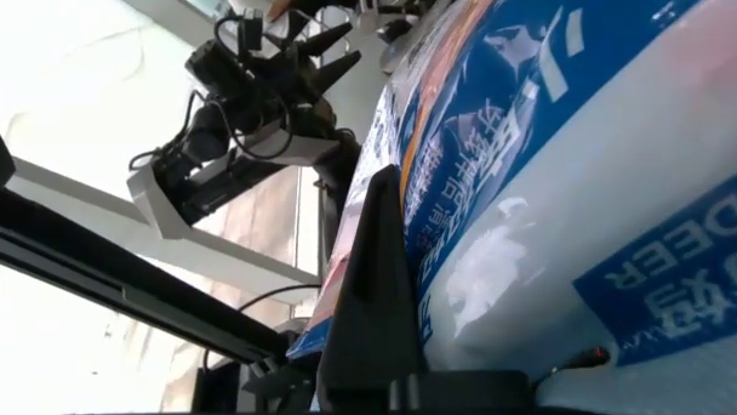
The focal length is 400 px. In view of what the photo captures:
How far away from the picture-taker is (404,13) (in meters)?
1.986

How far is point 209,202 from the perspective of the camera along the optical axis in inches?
24.25

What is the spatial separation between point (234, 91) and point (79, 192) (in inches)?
51.51

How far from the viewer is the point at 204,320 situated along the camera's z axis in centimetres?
33.8

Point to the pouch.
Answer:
(565, 206)

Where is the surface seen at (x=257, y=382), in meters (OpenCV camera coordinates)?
(-0.116, 0.185, 0.416)

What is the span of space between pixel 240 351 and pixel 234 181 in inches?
11.26

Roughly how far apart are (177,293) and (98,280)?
0.181 feet

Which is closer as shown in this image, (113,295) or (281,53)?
(113,295)

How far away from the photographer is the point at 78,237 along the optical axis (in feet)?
0.868

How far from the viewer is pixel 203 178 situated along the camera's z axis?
1.950 ft

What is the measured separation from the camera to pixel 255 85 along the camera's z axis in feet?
1.684

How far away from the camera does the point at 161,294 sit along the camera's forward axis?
0.994 feet

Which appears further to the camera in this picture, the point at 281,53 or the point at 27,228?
the point at 281,53

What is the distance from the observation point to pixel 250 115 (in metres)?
0.524

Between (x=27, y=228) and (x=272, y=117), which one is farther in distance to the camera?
(x=272, y=117)

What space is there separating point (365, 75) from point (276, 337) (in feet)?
7.785

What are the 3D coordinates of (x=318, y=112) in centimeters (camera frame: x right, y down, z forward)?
(-7.0, -13.5, 55.8)
